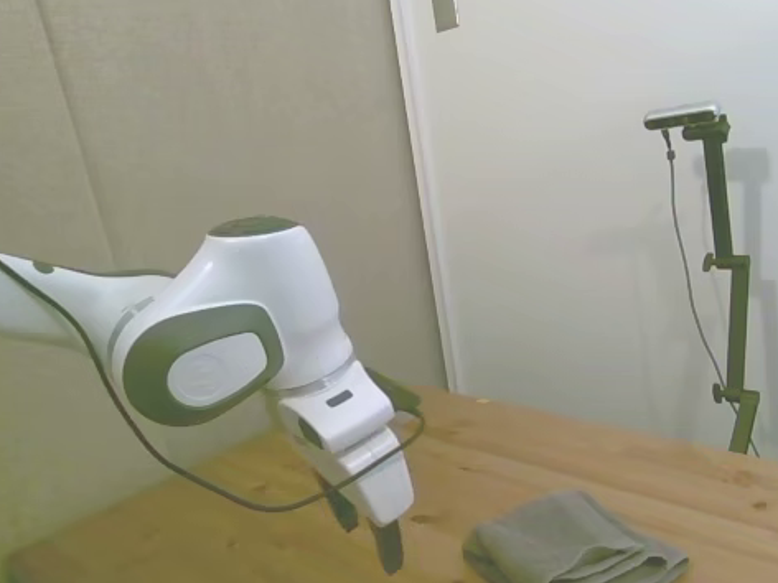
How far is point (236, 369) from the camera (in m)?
0.464
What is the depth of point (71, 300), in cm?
50.1
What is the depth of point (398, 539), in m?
0.600
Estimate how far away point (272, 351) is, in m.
0.481
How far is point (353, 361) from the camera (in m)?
0.554
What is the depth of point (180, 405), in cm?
44.8
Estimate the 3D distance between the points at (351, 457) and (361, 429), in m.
0.023
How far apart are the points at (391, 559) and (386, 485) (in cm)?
12.6
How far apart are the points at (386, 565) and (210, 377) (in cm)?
26.4
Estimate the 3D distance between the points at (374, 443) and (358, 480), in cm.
3.1
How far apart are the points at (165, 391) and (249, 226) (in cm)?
13.4
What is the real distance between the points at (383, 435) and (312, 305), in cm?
12.0
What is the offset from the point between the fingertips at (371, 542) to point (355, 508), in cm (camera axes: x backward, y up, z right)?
-2.7, 2.6, -2.2
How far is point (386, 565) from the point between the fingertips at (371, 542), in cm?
5.2
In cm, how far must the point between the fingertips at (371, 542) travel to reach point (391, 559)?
5.2
